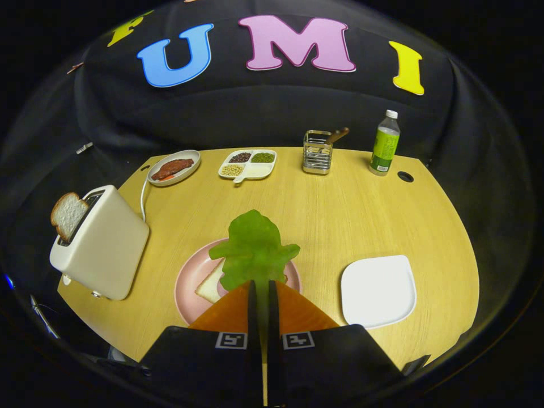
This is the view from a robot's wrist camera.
- the pink plate near (187, 283) camera distance: 24 cm
- farther from lens, the metal utensil holder near (317, 152) or the wooden table near (329, 209): the metal utensil holder
- distance from camera to the white tray near (379, 290): 23 cm
- the green bottle near (385, 143) z-depth: 39 cm
